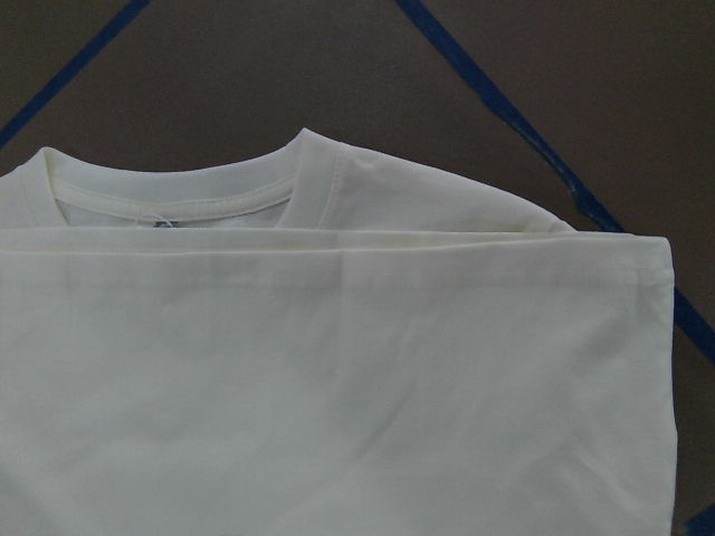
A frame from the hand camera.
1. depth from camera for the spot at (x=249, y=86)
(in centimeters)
29.0 centimeters or so.
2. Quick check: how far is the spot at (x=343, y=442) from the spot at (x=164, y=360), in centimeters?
Best guess: 11.0 centimeters.
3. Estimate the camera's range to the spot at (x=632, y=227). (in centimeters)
23.9 centimeters or so.
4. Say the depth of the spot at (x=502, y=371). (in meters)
It's about 0.245 meters away.
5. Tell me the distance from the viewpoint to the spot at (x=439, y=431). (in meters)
I'd say 0.250 meters.
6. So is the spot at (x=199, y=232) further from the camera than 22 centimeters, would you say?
Yep
